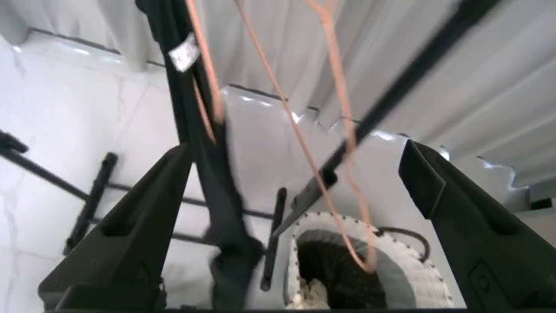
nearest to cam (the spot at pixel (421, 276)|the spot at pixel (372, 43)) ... The spot at pixel (421, 276)
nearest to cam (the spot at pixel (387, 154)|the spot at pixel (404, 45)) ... The spot at pixel (404, 45)
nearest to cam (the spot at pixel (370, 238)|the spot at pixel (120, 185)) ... The spot at pixel (370, 238)
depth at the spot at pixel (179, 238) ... 42.5 inches
